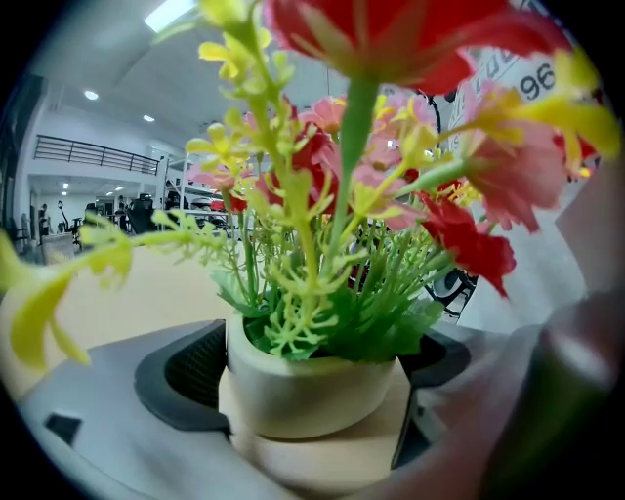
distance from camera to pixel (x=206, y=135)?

Roughly 235.2 cm

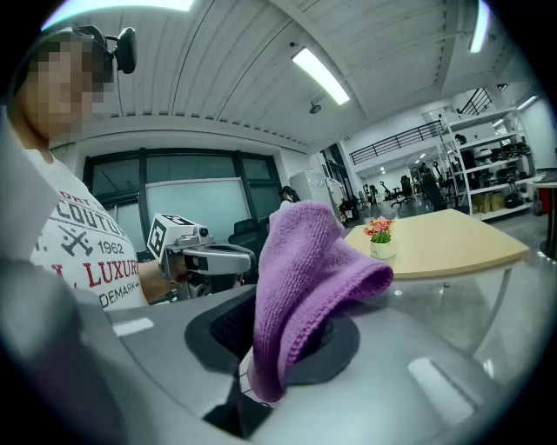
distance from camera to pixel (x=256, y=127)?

Roughly 234.5 cm

